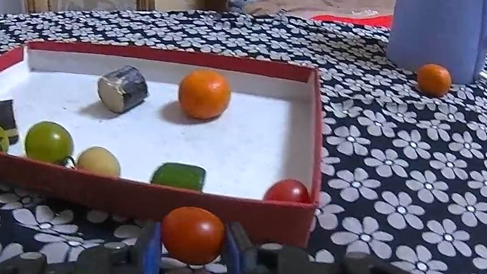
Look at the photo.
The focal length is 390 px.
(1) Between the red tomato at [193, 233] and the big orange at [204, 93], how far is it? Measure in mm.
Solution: Roughly 181 millimeters.
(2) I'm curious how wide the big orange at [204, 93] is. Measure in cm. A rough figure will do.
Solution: roughly 4 centimeters
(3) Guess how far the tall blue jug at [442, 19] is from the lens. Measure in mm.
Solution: About 413 millimeters from the camera.
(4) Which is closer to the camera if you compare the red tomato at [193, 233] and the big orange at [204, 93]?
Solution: That's the red tomato.
